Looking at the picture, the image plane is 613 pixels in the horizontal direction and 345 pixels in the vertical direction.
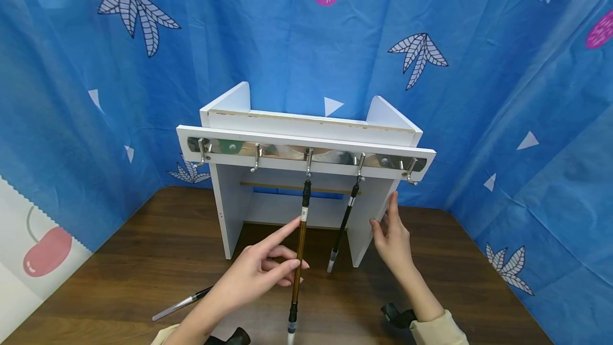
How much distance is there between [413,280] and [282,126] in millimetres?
355

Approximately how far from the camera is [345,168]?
352mm

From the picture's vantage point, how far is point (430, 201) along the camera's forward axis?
2.531 feet

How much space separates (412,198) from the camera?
2.461 ft

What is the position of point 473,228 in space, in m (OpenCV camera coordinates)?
(0.507, 0.188, 0.670)

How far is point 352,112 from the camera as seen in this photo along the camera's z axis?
1.889 ft

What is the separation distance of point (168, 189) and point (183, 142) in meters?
0.504

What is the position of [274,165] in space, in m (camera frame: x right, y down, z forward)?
(-0.052, -0.013, 0.356)

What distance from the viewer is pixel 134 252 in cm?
52.5

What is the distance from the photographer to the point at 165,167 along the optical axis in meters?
0.688

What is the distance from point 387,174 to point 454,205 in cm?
57.0

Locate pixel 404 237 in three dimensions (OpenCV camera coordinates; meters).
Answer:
(0.175, 0.130, 0.396)

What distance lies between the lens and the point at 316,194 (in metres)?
0.744

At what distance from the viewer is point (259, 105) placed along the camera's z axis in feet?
1.824

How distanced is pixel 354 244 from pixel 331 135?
0.404 metres

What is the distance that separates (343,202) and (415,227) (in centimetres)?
23.7

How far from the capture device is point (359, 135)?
0.322m
